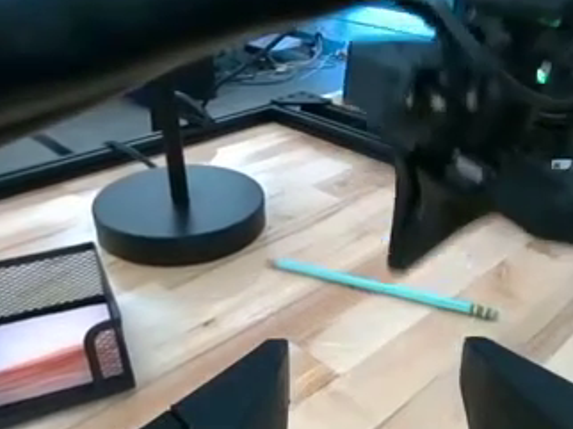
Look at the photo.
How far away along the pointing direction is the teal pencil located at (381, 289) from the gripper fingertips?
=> 0.32 meters or so.
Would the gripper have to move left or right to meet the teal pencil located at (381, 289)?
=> Right, that's it.
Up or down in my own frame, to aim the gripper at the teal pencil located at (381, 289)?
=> You'd move down.
